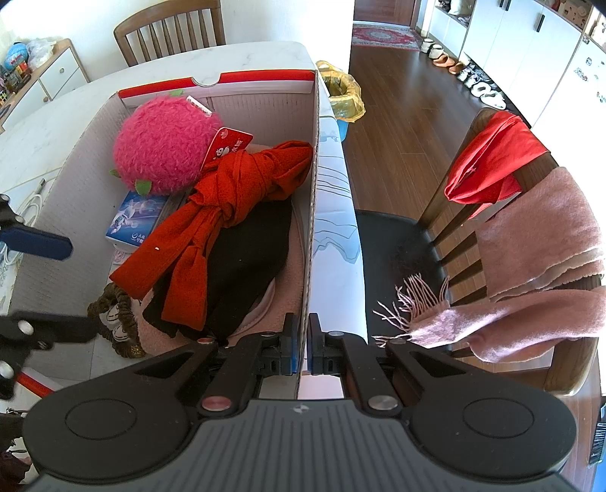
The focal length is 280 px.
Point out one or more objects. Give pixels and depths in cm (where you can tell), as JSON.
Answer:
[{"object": "red cloth", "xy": [492, 163], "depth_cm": 34.7}, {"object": "blue-and-white carton", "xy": [136, 220], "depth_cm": 21.5}, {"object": "fluffy pink plush fruit", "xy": [162, 151], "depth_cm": 17.0}, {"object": "fringed pink scarf", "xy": [530, 265], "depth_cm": 29.7}, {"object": "red knotted scarf", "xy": [227, 212], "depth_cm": 18.1}, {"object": "white marble-look worktop", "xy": [68, 109]}]

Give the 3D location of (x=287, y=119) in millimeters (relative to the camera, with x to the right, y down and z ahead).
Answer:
(-12, -126, 246)

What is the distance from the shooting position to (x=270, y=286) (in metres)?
0.209

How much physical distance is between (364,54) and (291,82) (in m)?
2.115

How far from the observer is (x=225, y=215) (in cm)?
18.3

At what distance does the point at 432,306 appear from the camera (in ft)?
1.677

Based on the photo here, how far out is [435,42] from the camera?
69.02 inches

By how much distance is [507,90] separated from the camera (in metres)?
1.298

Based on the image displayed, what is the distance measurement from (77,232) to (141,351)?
0.118 m

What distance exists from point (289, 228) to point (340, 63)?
1248 mm

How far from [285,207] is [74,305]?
20.9 centimetres

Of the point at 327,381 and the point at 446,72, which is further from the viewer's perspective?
the point at 446,72

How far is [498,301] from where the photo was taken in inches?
13.67

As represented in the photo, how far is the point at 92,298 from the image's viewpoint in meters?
0.210

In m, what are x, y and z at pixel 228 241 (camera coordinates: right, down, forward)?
(-0.050, -0.008, 0.192)

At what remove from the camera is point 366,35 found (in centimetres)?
190.4

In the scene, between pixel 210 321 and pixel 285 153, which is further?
pixel 285 153

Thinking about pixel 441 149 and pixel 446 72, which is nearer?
pixel 441 149
